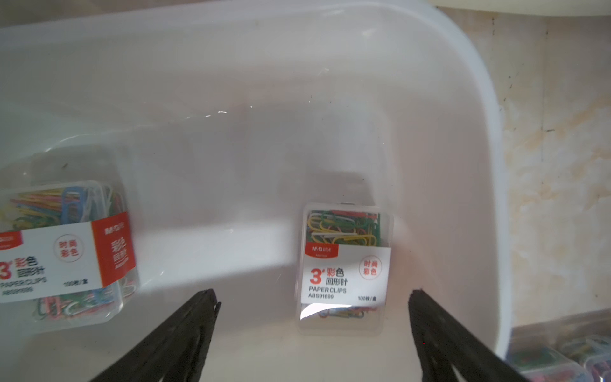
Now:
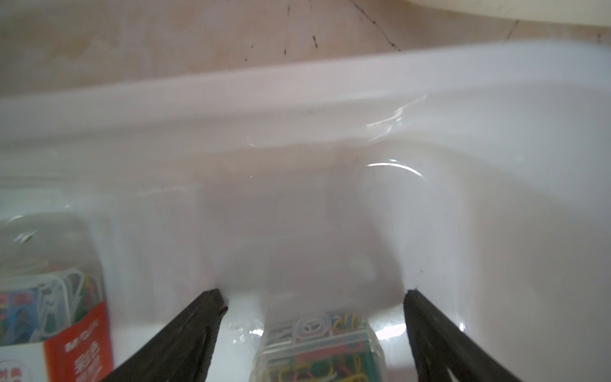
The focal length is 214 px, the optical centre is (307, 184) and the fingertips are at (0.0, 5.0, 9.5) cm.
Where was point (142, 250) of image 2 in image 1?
[155, 173]
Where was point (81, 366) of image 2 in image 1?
[115, 248]
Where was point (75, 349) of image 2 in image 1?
[111, 234]
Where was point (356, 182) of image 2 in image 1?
[314, 114]
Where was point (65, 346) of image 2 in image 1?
[104, 229]
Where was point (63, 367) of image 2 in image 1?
[105, 244]
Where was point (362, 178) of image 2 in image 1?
[318, 109]
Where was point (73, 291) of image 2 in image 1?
[106, 196]
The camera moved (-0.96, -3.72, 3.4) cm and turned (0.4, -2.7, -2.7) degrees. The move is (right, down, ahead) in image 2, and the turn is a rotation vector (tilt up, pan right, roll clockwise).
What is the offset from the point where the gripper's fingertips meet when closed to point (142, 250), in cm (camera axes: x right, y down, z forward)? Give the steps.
Same point in image 1: (155, 173)
Lens distortion: small
With the camera's turn undone = (155, 173) rotated by (-0.4, 2.7, 2.7) degrees = (170, 168)
Disparity in y = 168 − 250 = -82 px
Pixels from centre = 168 − 184 = -16 px
Depth = (focal length × move down − pixels from centre × move ahead) ÷ disparity = (214 × (-3.72) − (-16) × 3.4) ÷ (-82) = (-796.08 − (-54.4)) ÷ (-82) = -741.68 ÷ (-82) = 9.0 cm
Right of the camera ≈ -7.0 cm
Down from the camera ≈ 2.6 cm
From the fingertips = (right, down, depth) − fingertips = (-7.0, 2.6, 9.0) − (0.0, 5.0, 9.5) = (-7.0, -2.4, -0.5) cm
Would the fingertips close on that exact spot? no
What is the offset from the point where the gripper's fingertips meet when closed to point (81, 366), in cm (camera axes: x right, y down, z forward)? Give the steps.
Same point in image 1: (115, 248)
Lens distortion: small
With the camera's turn undone = (115, 248) rotated by (-0.4, 2.7, 2.7) degrees = (129, 238)
Disparity in y = 238 − 366 = -128 px
Pixels from centre = 238 − 184 = 54 px
Depth = (focal length × move down − pixels from centre × move ahead) ÷ disparity = (214 × (-3.72) − 54 × 3.4) ÷ (-128) = (-796.08 − 183.6) ÷ (-128) = -979.68 ÷ (-128) = 7.7 cm
Right of the camera ≈ -8.1 cm
Down from the camera ≈ 6.1 cm
From the fingertips = (right, down, depth) − fingertips = (-8.1, 6.1, 7.7) − (0.0, 5.0, 9.5) = (-8.1, 1.1, -1.8) cm
Would the fingertips close on that exact spot? no
